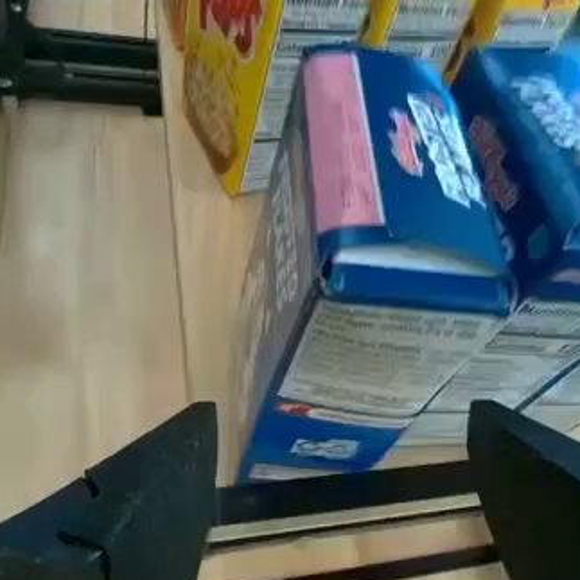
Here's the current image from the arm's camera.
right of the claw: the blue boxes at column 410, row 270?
Yes
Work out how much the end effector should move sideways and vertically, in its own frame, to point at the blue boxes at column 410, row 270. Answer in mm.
right 11; up 26
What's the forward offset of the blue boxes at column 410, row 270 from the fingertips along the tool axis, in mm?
11
